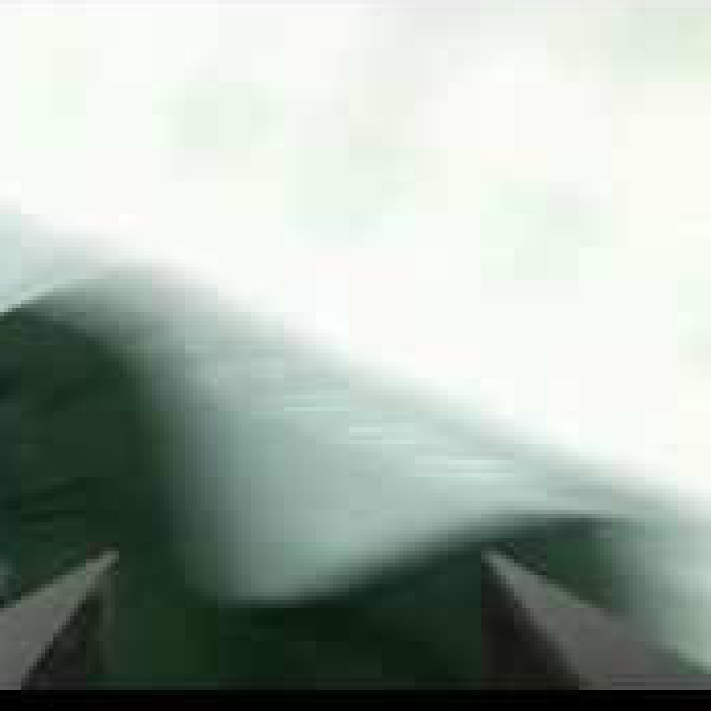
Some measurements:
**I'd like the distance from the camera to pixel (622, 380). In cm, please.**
About 31.8 centimeters from the camera.

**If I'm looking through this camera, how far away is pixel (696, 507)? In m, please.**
Maybe 0.310 meters.

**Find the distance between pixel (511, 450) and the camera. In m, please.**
It's 0.332 meters away.

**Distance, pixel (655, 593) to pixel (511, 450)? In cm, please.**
~6.6 centimeters

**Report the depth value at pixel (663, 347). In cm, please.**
About 31.3 centimeters.

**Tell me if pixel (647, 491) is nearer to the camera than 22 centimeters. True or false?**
False.

